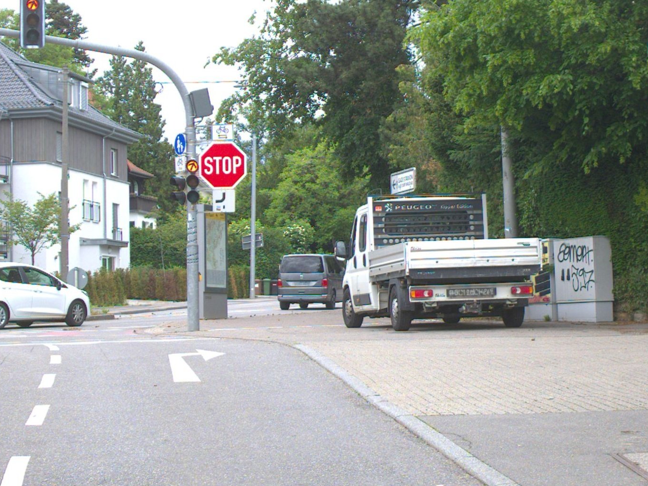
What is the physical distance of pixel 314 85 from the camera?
127ft

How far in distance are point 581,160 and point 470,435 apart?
1722 centimetres

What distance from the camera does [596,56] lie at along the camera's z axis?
2419cm

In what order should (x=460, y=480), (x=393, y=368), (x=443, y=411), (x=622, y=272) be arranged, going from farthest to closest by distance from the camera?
(x=622, y=272), (x=393, y=368), (x=443, y=411), (x=460, y=480)

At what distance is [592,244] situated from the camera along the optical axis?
27153mm

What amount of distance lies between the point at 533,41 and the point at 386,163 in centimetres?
1663

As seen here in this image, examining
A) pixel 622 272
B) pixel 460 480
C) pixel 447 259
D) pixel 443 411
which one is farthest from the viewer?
pixel 622 272

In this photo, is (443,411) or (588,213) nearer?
(443,411)

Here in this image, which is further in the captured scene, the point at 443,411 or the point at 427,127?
the point at 427,127

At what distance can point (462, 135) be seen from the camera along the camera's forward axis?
1224 inches

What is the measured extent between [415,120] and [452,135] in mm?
4952

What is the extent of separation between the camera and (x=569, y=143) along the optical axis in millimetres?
27646

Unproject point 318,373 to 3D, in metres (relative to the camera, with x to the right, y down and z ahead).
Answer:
(-0.05, 1.25, 15.61)

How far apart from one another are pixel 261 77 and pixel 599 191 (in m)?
15.5

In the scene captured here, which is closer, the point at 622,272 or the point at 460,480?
the point at 460,480

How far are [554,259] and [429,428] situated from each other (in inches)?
528

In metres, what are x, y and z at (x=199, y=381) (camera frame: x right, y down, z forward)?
(-1.15, 1.28, 15.07)

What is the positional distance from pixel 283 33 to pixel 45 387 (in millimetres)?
28605

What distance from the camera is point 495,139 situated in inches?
1174

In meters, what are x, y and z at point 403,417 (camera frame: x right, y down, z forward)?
(0.59, 1.29, 12.09)

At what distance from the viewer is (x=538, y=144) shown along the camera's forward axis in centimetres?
2908

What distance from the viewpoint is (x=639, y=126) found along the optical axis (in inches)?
986

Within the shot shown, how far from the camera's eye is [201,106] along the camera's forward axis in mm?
30389
